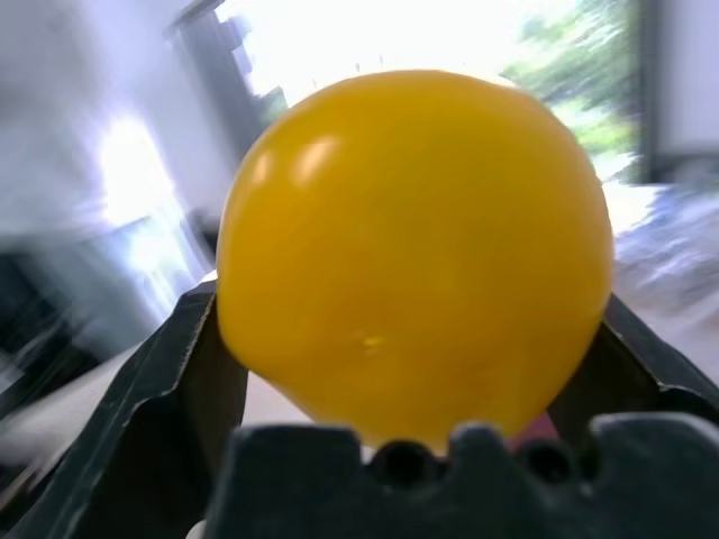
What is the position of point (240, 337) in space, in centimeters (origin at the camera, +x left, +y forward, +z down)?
(1.8, 6.9, 1.1)

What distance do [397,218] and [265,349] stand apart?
0.093ft

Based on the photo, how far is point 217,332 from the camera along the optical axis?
74 mm

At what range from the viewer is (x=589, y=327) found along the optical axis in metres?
0.066

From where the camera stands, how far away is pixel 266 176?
0.064 metres

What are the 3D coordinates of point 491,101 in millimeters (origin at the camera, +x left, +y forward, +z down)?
(-18, 61, -23)

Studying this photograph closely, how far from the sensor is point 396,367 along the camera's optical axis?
65mm

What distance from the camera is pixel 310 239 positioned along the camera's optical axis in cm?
6.1

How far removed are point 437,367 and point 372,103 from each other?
1.52 inches

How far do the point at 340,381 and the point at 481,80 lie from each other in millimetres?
49

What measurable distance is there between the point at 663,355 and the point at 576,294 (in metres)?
0.015

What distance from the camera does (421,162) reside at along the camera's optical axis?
0.060m

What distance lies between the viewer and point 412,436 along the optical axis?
0.066 meters

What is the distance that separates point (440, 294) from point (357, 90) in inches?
1.23

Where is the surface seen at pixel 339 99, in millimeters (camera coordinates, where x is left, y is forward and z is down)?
(2, 63, -24)

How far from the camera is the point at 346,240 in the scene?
61mm

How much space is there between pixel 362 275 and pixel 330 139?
0.063ft

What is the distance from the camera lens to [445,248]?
6.0cm
